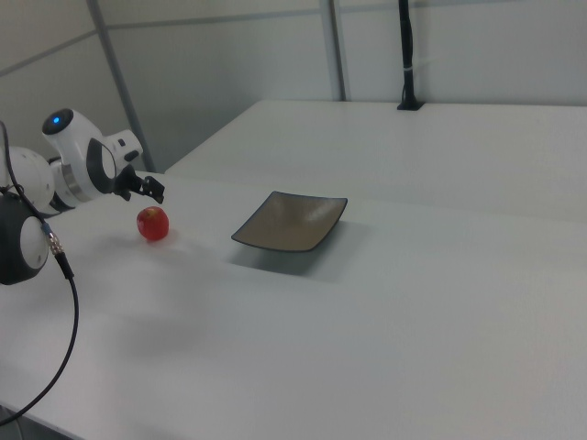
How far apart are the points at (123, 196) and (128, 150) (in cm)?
20.7
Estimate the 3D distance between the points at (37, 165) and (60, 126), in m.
0.25
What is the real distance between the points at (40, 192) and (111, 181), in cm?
25.6
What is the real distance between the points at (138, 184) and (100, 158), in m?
0.21
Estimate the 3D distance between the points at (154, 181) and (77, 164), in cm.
24.9
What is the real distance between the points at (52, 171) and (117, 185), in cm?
36.0
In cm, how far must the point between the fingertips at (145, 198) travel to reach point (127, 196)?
4.5
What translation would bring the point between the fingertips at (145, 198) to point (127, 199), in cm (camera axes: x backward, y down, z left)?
-0.2, 0.2, 4.6
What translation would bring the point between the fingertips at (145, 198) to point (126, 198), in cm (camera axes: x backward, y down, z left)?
0.2, 0.0, 4.7
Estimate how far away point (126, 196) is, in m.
1.38
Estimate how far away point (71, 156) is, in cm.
105.7
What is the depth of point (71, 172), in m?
1.05
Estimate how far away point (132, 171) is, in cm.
125.9
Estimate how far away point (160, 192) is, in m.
1.31
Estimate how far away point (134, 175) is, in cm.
126.5
